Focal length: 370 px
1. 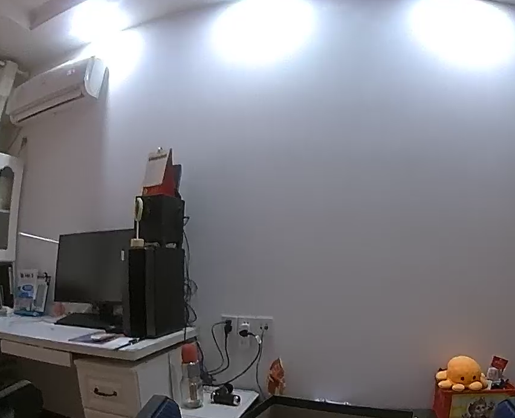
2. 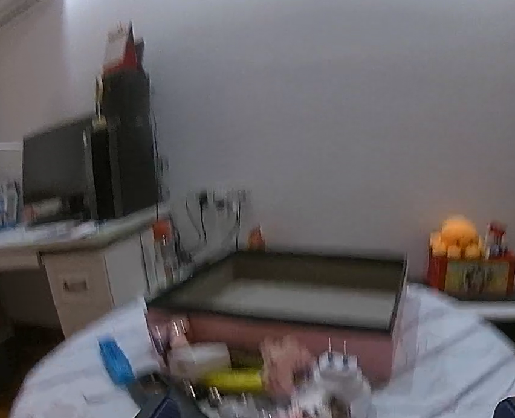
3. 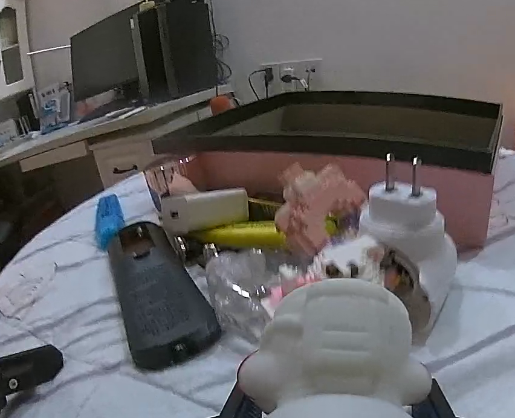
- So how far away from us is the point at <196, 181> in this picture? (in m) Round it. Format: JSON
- {"result_m": 0.3}
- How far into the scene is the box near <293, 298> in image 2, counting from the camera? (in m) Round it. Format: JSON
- {"result_m": 0.5}
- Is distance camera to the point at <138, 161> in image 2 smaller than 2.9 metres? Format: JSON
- {"result": true}
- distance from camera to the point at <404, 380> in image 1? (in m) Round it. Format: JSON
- {"result_m": 1.4}
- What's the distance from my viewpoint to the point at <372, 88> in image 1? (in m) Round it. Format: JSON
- {"result_m": 1.7}
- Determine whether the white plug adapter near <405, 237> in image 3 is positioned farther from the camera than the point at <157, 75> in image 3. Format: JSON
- {"result": false}
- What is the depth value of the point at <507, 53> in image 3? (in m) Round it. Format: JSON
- {"result_m": 1.0}
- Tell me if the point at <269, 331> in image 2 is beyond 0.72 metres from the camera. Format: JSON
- {"result": false}
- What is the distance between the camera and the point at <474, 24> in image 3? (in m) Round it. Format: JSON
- {"result_m": 1.0}
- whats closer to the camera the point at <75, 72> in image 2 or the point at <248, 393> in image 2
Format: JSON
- {"result": "point at <248, 393> in image 2"}
